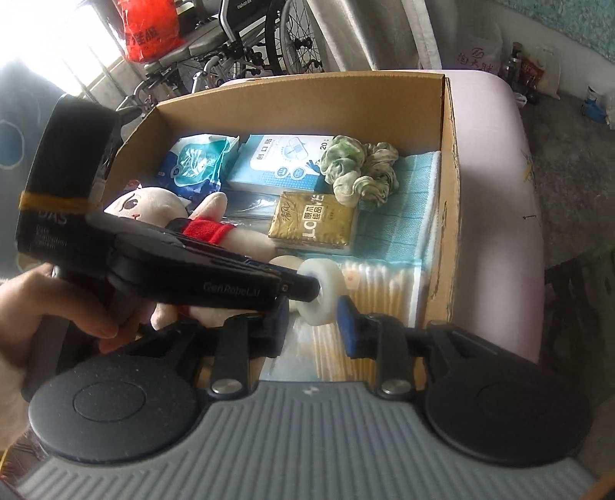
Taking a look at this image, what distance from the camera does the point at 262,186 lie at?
0.922 ft

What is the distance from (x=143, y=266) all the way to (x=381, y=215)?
0.201m

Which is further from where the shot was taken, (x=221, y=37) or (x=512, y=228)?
(x=221, y=37)

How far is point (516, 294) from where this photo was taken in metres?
0.213

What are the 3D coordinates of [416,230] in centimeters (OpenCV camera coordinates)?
(8.7, -1.2, 22.9)

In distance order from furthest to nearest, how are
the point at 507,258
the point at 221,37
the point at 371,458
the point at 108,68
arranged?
the point at 108,68 > the point at 221,37 > the point at 507,258 > the point at 371,458

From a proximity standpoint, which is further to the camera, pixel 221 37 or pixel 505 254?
pixel 221 37

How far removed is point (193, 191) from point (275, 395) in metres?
0.286

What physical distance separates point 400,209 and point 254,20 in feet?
3.101

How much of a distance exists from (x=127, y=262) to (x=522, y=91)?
1561mm

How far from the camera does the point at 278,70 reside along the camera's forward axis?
36.29 inches

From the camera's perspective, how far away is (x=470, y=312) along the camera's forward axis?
0.222 m

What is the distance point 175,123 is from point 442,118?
0.319 metres

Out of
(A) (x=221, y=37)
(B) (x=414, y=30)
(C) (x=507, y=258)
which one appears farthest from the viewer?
(A) (x=221, y=37)

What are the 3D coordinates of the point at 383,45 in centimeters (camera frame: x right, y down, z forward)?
(18.0, -49.3, 57.4)

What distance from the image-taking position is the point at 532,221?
0.236m

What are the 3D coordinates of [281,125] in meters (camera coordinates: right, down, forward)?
(-0.031, -0.131, 0.297)

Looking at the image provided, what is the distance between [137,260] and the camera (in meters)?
0.089

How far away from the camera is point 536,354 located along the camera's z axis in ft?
0.605

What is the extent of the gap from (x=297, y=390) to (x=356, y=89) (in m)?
0.246

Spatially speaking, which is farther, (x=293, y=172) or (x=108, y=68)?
(x=108, y=68)

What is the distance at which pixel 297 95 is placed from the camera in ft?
0.836

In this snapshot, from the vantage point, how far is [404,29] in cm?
54.9
